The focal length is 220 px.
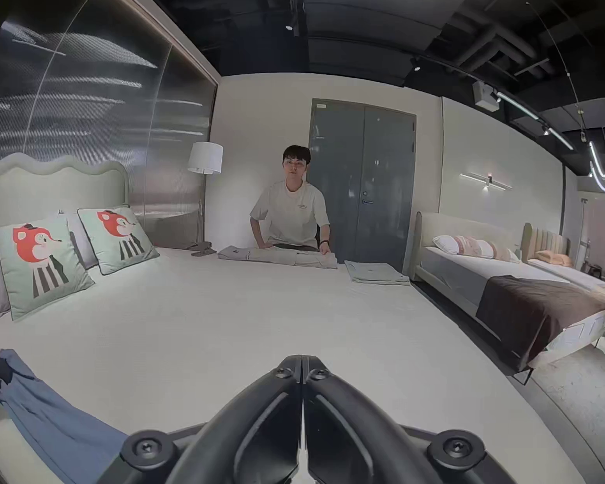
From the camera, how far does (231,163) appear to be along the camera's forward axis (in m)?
2.723

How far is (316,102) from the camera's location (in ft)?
8.474

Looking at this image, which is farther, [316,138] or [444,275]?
[316,138]

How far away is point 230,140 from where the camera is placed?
8.828ft

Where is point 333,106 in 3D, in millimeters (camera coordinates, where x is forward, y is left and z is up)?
(2582, -396, 1805)

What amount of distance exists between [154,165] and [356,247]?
252.2 centimetres

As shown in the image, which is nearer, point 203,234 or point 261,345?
point 261,345

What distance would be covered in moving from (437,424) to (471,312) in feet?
5.437

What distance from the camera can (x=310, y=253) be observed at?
1244mm

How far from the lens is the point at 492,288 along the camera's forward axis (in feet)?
3.963

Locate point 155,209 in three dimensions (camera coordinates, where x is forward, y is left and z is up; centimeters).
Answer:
(183.9, 142.2, 34.2)

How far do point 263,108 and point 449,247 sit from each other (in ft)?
9.562

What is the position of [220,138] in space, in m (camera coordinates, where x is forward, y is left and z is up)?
(2.691, 1.104, 1.422)

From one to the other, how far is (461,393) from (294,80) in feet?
11.167

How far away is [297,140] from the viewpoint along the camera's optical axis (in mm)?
2672

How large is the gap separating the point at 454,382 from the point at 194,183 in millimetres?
2946

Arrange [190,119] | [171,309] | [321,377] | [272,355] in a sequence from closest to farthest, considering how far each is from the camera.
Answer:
[321,377], [272,355], [171,309], [190,119]

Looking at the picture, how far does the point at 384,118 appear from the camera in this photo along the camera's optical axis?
2.572m

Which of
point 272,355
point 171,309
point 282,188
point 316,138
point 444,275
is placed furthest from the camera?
point 316,138

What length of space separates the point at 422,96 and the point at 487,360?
3.441 m

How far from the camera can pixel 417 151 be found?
2616 mm

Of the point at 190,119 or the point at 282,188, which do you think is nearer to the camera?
the point at 282,188

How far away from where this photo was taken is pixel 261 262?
1.192m
